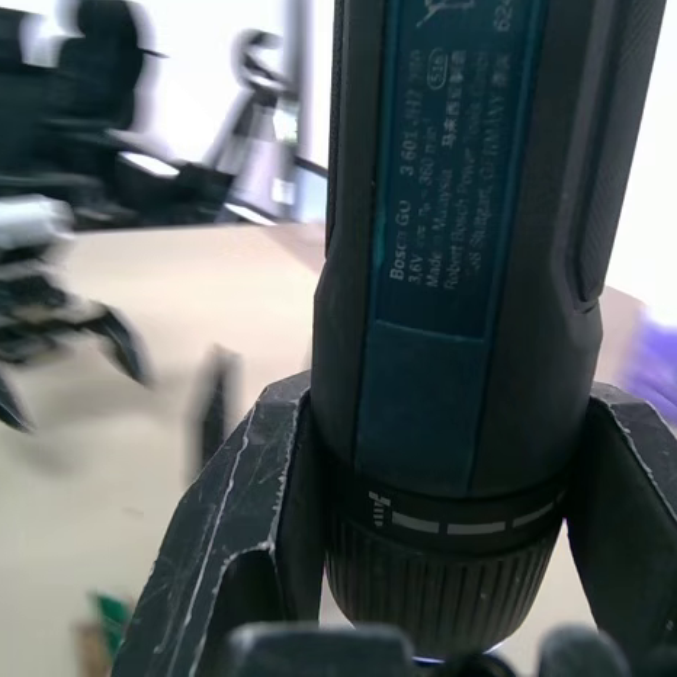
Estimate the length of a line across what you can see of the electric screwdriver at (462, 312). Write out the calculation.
True size ≈ 3.4 cm
Endpoints: (315, 302), (601, 322)
Size in pixels = sqrt((601 - 315)^2 + (322 - 302)^2) = 287 px
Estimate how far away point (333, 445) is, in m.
0.07
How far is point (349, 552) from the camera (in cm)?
8.1
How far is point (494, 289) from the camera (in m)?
0.06
